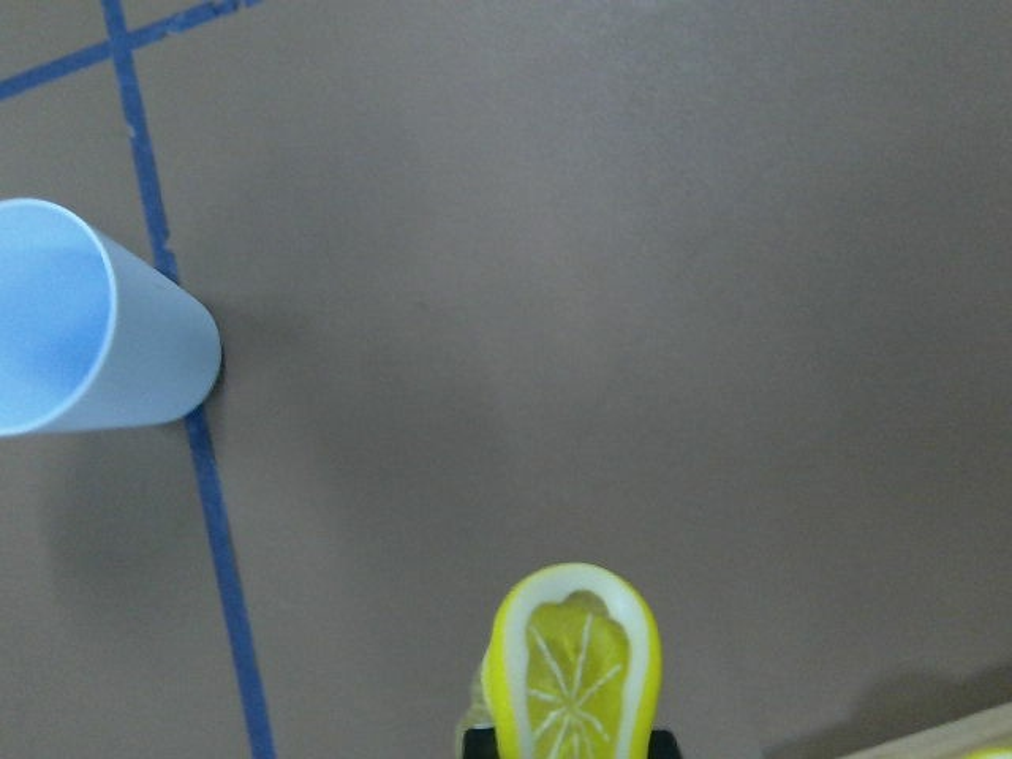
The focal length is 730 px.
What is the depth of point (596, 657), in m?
0.146
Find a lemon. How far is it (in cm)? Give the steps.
Pixel: (571, 668)
Edge pixels: (484, 660), (660, 660)
Span in pixels = 660 - 484 = 176 px
Actual span: about 3.6 cm
Depth = focal length * actual span / span in pixels = 730 * 3.6 / 176 = 14.9 cm
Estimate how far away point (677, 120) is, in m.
0.299
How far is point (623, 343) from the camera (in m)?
0.290
